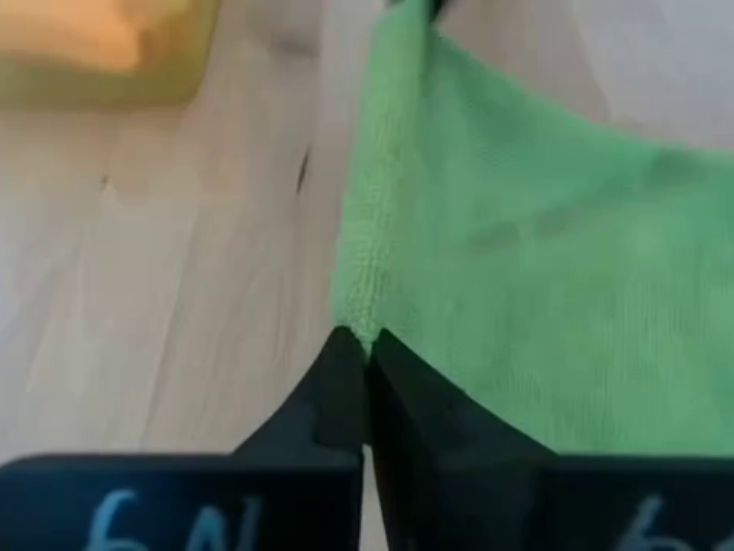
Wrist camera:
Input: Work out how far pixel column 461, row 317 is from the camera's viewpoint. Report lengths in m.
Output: From the viewpoint of this photo, pixel column 461, row 317 is 0.176 meters away.
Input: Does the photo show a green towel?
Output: Yes.
